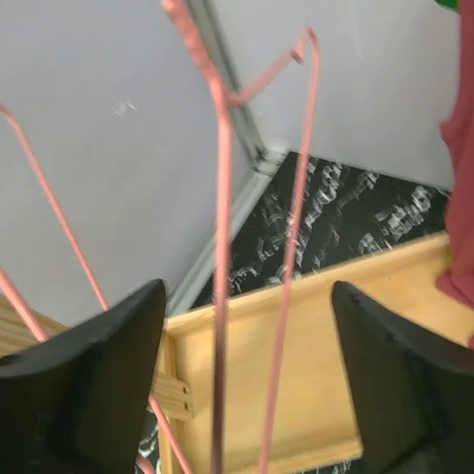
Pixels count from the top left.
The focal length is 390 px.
> What is the Euclidean distance from the gripper fingertips to the wooden base board near 314,429? (in m) Return JSON.
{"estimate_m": 0.428}
